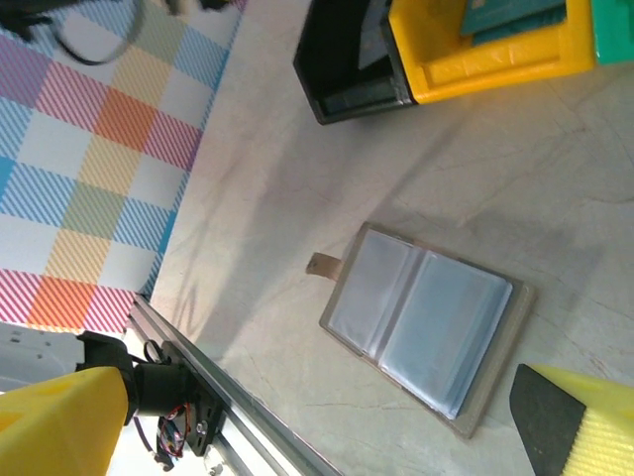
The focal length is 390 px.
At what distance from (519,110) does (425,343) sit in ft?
0.580

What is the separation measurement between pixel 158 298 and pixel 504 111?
0.607 metres

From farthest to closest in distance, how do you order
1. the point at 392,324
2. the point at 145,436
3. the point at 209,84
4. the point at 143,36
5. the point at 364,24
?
1. the point at 209,84
2. the point at 143,36
3. the point at 145,436
4. the point at 364,24
5. the point at 392,324

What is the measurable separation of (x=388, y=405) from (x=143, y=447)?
1.501 feet

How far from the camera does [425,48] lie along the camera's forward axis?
0.292 meters

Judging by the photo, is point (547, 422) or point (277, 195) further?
point (277, 195)

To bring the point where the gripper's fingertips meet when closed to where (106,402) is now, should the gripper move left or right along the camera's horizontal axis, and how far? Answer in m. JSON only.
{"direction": "left", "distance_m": 0.047}

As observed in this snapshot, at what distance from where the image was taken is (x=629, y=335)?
197 millimetres

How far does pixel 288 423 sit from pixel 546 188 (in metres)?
0.291

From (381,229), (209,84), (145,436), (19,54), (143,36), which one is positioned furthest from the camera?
(209,84)

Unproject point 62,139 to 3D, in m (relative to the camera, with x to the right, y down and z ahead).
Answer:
(-0.423, -0.169, 0.654)

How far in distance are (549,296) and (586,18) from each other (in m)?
0.153

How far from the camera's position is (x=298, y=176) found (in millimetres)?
456

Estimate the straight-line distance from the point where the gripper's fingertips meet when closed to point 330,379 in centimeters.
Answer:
26.2

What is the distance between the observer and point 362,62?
0.398m

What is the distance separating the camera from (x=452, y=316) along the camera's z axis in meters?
0.260

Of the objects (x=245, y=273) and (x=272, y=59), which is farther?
(x=272, y=59)

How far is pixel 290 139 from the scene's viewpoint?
0.491 m

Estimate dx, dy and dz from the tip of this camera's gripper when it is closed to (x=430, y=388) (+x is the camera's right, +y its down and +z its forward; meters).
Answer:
(0.077, 0.064, 0.166)

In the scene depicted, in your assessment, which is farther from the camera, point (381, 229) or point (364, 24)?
point (364, 24)

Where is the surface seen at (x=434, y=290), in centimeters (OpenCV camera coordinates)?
(8.7, 3.6, 27.6)

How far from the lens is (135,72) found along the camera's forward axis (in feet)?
2.311

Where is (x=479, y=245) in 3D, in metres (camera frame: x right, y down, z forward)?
(0.116, 0.004, 0.269)

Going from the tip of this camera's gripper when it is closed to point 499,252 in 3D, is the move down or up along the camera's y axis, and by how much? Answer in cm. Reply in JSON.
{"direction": "up", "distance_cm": 2.6}

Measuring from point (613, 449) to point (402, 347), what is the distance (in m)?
0.225

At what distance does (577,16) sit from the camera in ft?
0.681

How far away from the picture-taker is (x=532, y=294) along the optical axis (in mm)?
232
